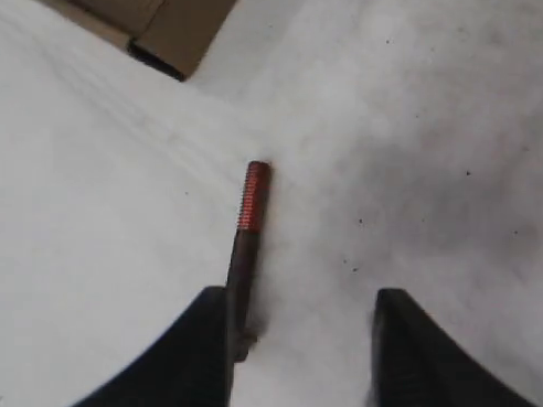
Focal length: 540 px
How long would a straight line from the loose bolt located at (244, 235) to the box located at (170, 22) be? Approx. 8.1 cm.
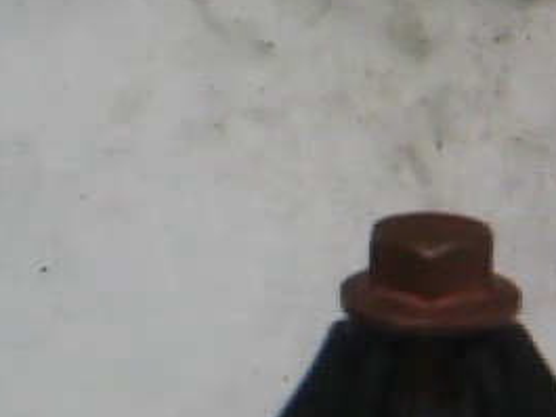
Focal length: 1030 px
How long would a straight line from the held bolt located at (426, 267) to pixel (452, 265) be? Approx. 0.3 cm.
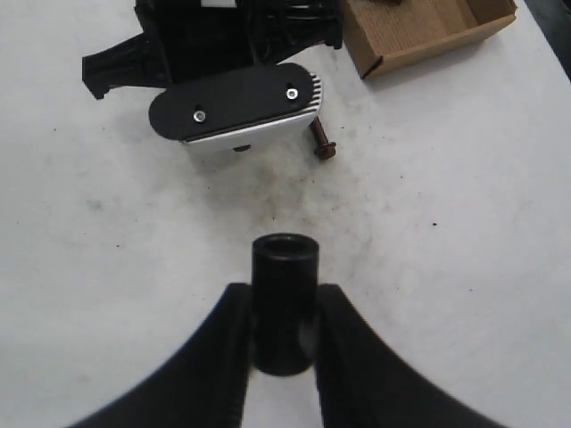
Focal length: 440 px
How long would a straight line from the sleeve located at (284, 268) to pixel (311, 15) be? Approx. 19.9 cm.
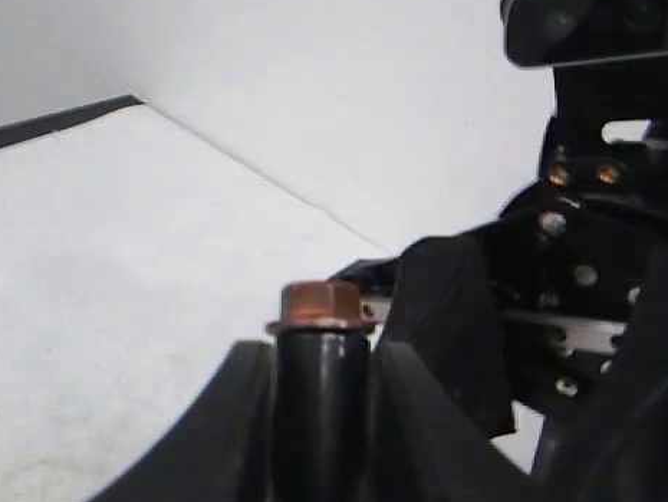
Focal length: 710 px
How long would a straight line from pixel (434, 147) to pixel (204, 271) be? Approx. 28.1 cm.
